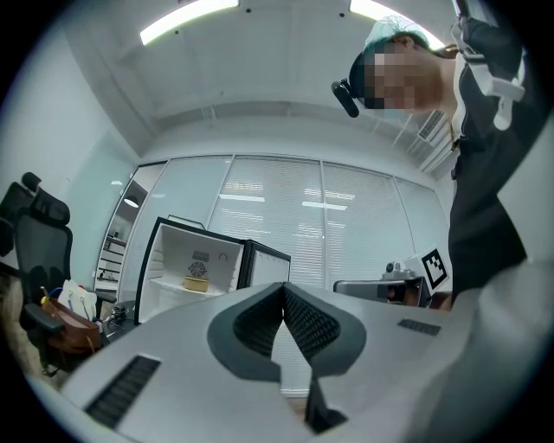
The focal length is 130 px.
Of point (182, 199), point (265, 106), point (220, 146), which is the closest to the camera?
point (182, 199)

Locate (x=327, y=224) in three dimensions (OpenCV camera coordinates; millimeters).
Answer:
(447, 37, 1186)

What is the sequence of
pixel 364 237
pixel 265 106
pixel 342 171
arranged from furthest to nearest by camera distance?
pixel 265 106
pixel 342 171
pixel 364 237

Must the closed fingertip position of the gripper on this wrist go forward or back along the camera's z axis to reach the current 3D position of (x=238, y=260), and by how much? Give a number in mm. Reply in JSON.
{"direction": "forward", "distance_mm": 454}

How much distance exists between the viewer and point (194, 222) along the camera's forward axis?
54.4cm

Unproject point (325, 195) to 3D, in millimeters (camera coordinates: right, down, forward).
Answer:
(473, -260, 1320)

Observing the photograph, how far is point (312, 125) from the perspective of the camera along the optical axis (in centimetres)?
186.8

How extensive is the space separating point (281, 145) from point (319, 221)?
3.812 feet

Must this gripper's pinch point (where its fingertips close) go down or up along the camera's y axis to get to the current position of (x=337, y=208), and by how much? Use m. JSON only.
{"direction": "up", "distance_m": 0.172}

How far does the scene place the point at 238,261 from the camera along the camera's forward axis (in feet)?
1.84

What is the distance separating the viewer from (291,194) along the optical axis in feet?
4.34

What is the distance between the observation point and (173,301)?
0.50 m

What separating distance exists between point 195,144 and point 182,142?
0.39 meters

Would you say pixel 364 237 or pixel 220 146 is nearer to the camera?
pixel 364 237

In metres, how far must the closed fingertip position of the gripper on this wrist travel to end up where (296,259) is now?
0.99

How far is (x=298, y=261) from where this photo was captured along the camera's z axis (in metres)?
1.05

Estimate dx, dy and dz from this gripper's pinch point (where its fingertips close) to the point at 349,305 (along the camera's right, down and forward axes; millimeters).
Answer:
(32, -4, -47)

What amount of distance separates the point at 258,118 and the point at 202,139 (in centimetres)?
103.1

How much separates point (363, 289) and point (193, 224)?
0.64 metres

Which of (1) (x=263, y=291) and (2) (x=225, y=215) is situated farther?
(2) (x=225, y=215)

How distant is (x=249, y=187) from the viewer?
1.36 metres

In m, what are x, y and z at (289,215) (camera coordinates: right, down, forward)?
(0.089, -0.045, 1.221)

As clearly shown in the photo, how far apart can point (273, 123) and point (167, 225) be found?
7.265ft

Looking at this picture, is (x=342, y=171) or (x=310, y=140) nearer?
(x=342, y=171)

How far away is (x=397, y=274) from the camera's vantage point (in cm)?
17.9

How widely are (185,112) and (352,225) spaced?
11.265ft

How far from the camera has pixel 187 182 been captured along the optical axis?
1399 mm
